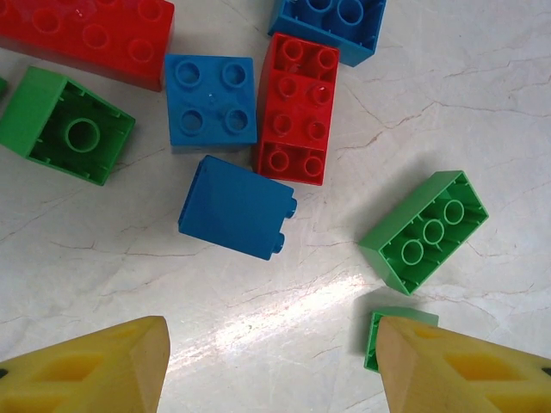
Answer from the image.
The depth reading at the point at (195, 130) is 5 inches.
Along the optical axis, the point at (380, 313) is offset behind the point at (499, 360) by 4 inches.
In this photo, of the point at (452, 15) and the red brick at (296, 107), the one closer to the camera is the red brick at (296, 107).
